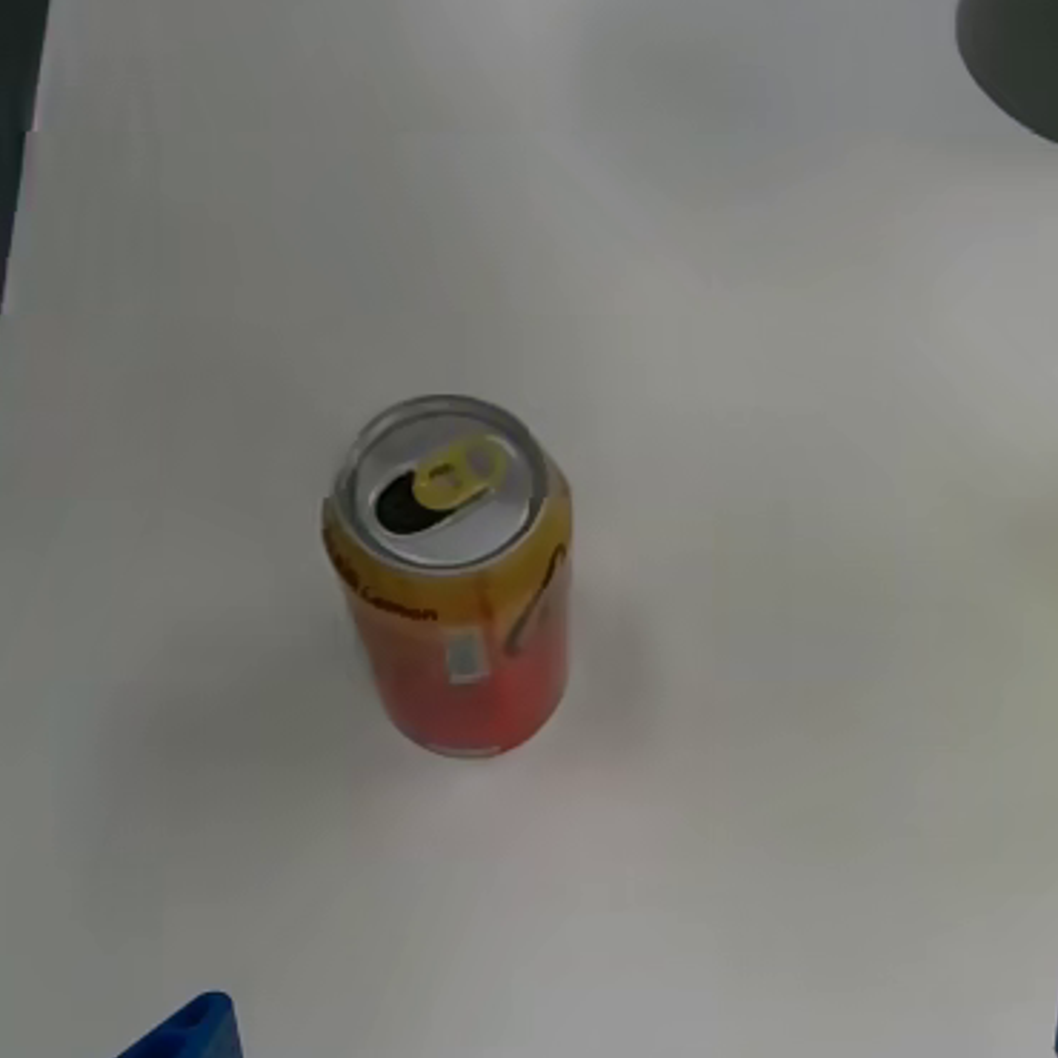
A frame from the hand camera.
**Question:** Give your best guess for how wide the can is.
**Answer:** 61 mm.

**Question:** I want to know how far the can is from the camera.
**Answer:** 275 mm.

